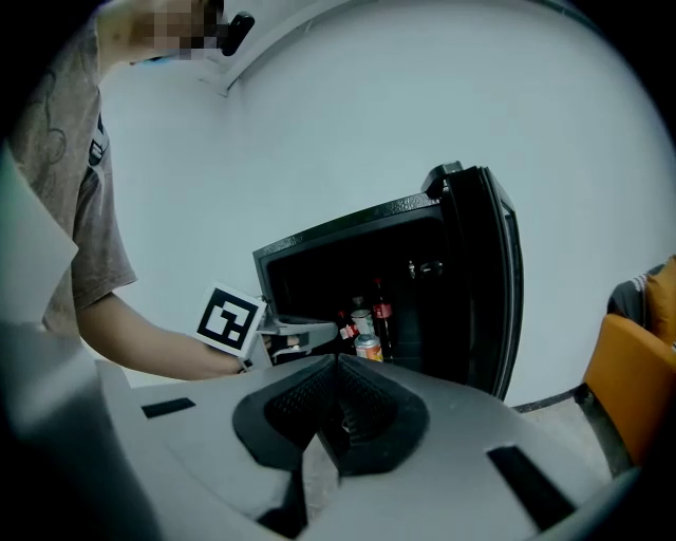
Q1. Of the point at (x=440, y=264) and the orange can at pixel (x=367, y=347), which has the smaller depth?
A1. The point at (x=440, y=264)

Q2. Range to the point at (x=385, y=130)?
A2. 49.6cm

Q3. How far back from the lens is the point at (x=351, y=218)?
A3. 22.2cm

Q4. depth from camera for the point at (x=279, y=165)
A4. 71.9cm

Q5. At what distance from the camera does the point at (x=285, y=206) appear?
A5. 73.5cm

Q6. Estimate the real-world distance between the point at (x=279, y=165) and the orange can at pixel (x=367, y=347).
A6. 90.5cm

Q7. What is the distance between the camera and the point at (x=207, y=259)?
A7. 75.4cm

